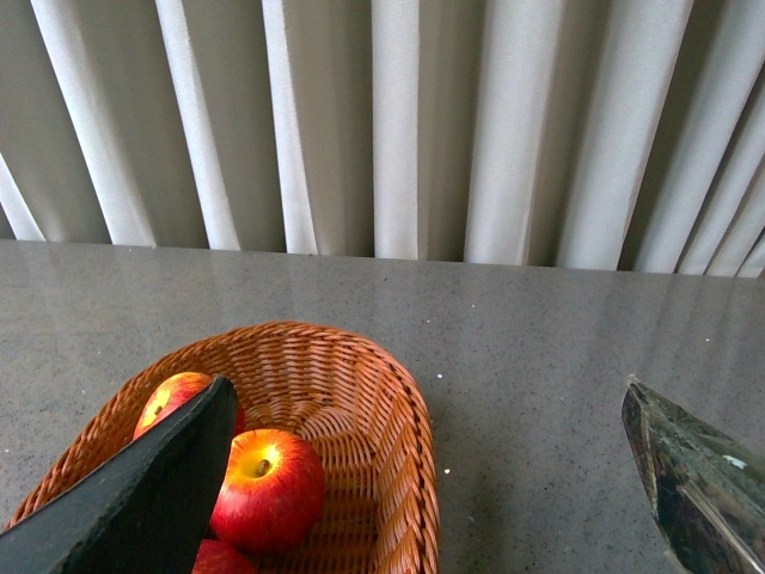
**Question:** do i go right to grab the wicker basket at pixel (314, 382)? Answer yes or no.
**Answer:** No.

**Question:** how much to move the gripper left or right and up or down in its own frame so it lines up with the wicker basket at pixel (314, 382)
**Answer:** Move 6.8 centimeters left and 20.9 centimeters down.

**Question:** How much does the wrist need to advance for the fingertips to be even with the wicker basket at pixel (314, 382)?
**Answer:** About 25.0 centimeters along the axis.

